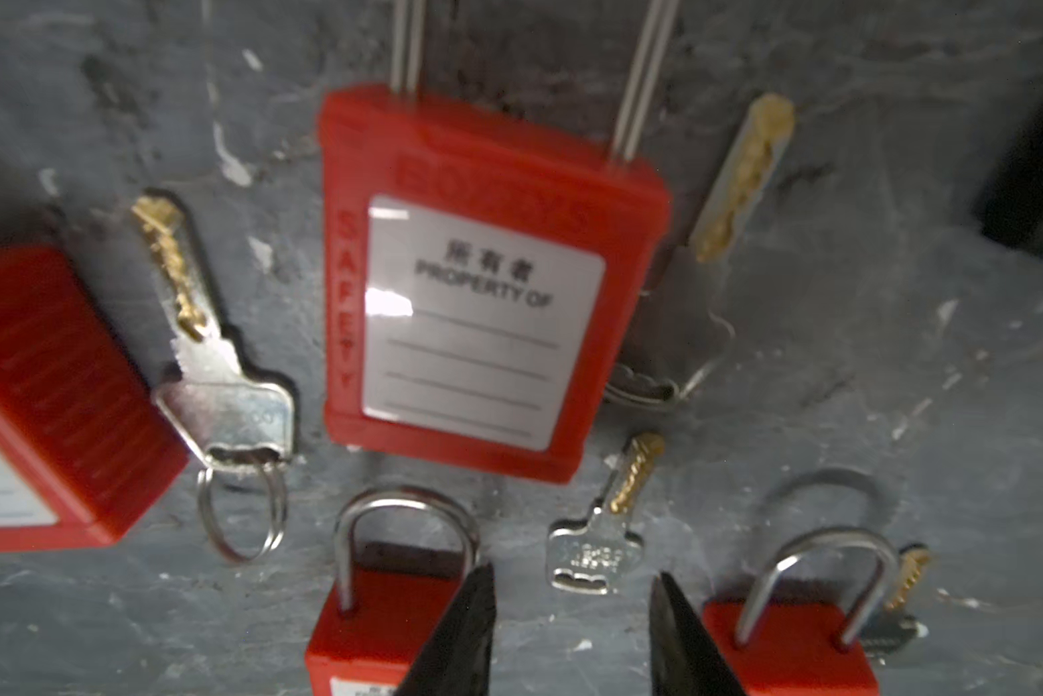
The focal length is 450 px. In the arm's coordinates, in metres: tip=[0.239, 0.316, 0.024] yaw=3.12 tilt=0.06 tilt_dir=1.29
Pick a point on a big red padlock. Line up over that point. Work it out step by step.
Big red padlock: at (493, 281)
Where the gripper would land: (566, 525)
Error right in the picture ~ -0.008 m
Error up in the picture ~ 0.068 m
Picture right, in the arm's axes = (cos(yaw), sin(yaw)) = (cos(3.12), sin(3.12)) = (-1.000, 0.022)
Picture up, in the arm's axes = (-sin(yaw), cos(yaw)) = (-0.022, -1.000)
Move = error right * picture right + error up * picture up = -0.008 * (-1.000, 0.022) + 0.068 * (-0.022, -1.000) = (0.007, -0.068) m
Goal = tip + move = (0.239, 0.316) + (0.007, -0.068) = (0.246, 0.248) m
Length of the move = sqrt(0.007**2 + (-0.068)**2) = 0.068 m
Lined up before the move (within 0.02 m)? 0.068 >= 0.02, so no
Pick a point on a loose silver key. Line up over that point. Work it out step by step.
Loose silver key: at (597, 536)
Where the gripper would land: (566, 525)
Error right in the picture ~ 0.008 m
Error up in the picture ~ -0.004 m
Picture right, in the arm's axes = (cos(yaw), sin(yaw)) = (cos(3.12), sin(3.12)) = (-1.000, 0.022)
Picture up, in the arm's axes = (-sin(yaw), cos(yaw)) = (-0.022, -1.000)
Move = error right * picture right + error up * picture up = 0.008 * (-1.000, 0.022) + (-0.004) * (-0.022, -1.000) = (-0.008, 0.004) m
Goal = tip + move = (0.239, 0.316) + (-0.008, 0.004) = (0.231, 0.320) m
Length of the move = sqrt((-0.008)**2 + 0.004**2) = 0.009 m
Lined up before the move (within 0.02 m)? 0.009 < 0.02, so yes
